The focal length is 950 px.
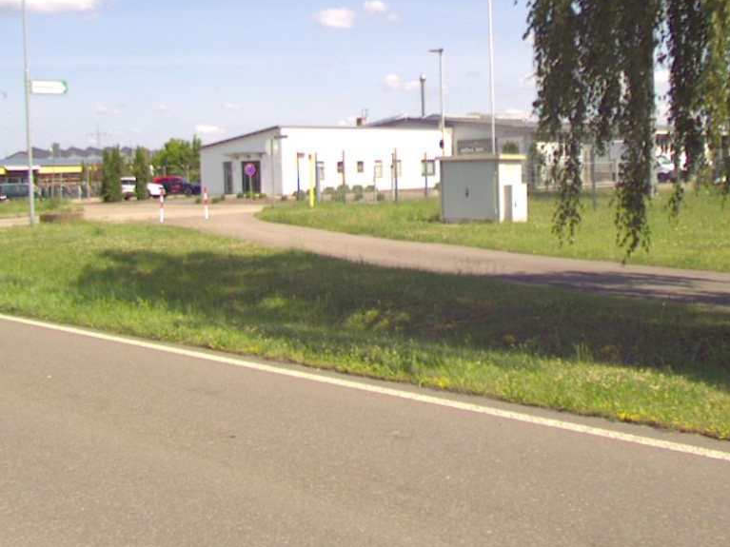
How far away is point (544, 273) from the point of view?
1415 cm

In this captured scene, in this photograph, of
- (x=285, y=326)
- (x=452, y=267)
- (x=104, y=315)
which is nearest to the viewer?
(x=285, y=326)

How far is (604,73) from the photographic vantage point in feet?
31.7

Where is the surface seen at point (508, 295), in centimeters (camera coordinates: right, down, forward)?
(176, 25, 1161)

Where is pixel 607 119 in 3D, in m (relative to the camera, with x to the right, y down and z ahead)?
(2.47, -1.53, 9.51)

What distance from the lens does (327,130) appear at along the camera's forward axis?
66893mm

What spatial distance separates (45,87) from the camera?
90.5 feet

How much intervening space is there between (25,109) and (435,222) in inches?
479

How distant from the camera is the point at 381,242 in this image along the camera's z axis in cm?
2116

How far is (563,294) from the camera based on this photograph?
11.3 meters

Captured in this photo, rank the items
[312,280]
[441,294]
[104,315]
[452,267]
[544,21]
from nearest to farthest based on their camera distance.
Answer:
[544,21] → [104,315] → [441,294] → [312,280] → [452,267]

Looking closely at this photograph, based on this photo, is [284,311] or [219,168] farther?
[219,168]

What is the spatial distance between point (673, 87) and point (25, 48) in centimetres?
2239

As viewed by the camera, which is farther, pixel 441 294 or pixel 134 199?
pixel 134 199

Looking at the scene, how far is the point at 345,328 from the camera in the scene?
11142mm

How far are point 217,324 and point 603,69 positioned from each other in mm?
4728

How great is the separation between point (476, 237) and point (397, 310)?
363 inches

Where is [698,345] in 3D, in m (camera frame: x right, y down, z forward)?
(3.14, 0.66, 8.97)

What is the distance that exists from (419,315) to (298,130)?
54.7 m

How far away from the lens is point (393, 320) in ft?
37.7

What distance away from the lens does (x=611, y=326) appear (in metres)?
9.83

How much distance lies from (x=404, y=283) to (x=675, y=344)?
446cm

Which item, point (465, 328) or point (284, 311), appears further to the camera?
point (284, 311)
